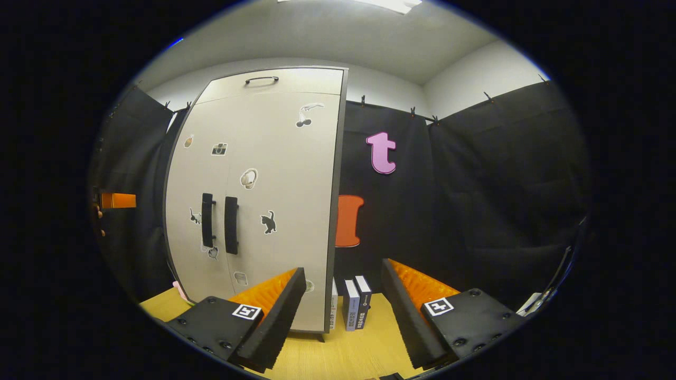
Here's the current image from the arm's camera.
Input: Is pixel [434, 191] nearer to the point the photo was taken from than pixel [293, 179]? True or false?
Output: false
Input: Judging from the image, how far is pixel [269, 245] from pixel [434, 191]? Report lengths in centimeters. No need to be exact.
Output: Close to 106 centimetres.
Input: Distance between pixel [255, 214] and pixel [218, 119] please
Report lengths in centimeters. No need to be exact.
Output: Approximately 35 centimetres.
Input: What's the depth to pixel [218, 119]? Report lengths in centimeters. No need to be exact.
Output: 36 centimetres from the camera.
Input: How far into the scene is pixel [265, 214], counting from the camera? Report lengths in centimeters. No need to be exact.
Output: It's about 37 centimetres away.
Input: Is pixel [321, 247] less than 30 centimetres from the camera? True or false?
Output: false
